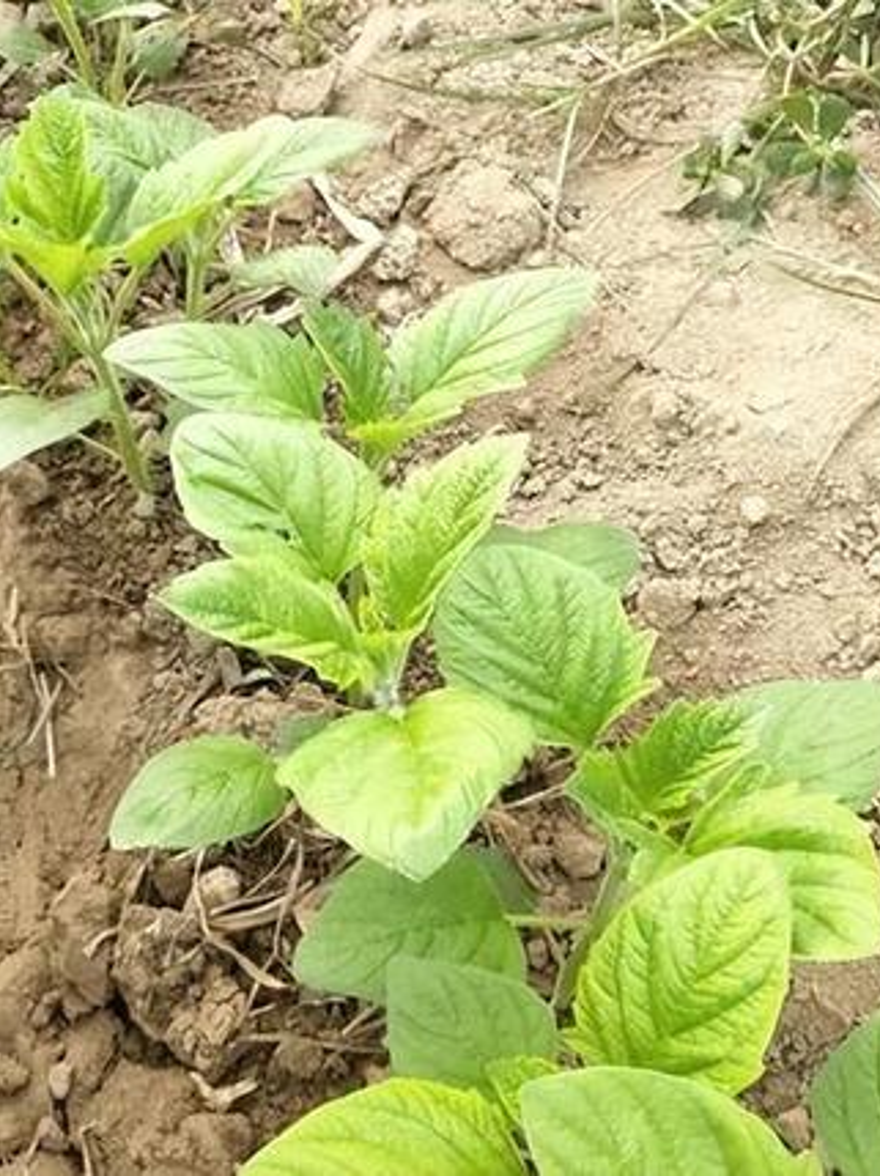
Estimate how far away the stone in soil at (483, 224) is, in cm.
84.0
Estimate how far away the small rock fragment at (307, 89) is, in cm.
88.8
